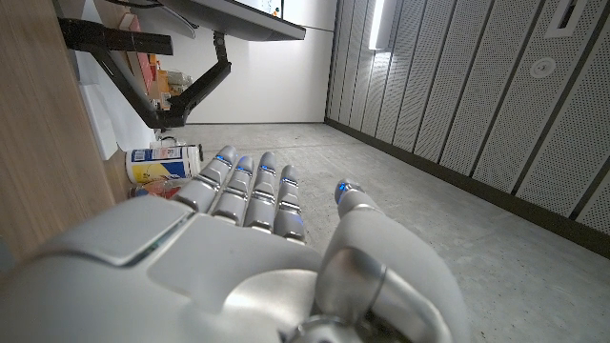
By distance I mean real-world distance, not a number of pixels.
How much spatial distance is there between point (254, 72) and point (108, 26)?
149.2 cm

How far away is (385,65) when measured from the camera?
165.7 centimetres

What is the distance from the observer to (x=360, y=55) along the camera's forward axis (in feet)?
6.228

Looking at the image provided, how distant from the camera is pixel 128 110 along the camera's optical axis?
2.455 ft

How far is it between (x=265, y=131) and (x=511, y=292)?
1.825 m

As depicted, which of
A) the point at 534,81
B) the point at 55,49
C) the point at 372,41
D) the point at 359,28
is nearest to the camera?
the point at 55,49

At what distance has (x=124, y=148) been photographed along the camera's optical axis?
2.191 feet

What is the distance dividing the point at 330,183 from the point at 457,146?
78.5 cm

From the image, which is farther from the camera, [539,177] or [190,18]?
[539,177]

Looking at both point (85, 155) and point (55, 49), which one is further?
point (85, 155)

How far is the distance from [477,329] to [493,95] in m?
1.055

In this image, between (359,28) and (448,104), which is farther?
(359,28)

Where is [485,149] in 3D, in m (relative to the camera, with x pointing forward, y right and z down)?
(1.117, 0.976, -0.134)

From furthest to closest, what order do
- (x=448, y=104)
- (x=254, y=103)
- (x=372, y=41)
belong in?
(x=254, y=103)
(x=372, y=41)
(x=448, y=104)

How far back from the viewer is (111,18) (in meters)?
0.690

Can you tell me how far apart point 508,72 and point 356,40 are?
1241mm

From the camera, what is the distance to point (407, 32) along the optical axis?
4.823 feet

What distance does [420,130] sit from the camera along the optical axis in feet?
4.709

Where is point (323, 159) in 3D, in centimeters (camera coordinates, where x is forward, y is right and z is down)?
(147.7, 15.9, -11.0)

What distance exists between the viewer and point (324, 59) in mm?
2272

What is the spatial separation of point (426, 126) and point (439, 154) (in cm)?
19.8

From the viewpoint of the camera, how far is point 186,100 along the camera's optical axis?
25.00 inches

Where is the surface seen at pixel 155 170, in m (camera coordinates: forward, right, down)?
(0.701, -0.481, -0.020)
